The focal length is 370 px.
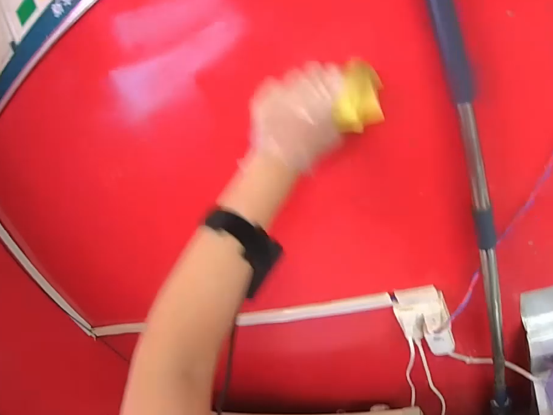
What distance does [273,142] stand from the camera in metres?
0.362

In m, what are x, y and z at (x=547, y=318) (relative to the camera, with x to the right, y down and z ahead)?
(0.489, 0.216, 0.534)

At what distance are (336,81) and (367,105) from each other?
4.0 cm

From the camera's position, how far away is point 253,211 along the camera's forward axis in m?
0.377

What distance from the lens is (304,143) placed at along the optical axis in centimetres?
35.6

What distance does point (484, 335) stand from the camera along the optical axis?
602mm

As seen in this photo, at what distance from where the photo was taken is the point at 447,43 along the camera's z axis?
30.3 centimetres

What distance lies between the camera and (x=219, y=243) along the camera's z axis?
0.320 meters

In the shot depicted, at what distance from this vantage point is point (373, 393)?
71.5cm

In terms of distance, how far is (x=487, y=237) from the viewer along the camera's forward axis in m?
0.421

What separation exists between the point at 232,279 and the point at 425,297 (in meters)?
0.375

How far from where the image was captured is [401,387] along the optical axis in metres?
0.685

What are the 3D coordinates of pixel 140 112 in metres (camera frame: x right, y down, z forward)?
(-0.430, -0.277, 1.059)

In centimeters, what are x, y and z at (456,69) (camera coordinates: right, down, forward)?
(17.0, -13.9, 31.6)
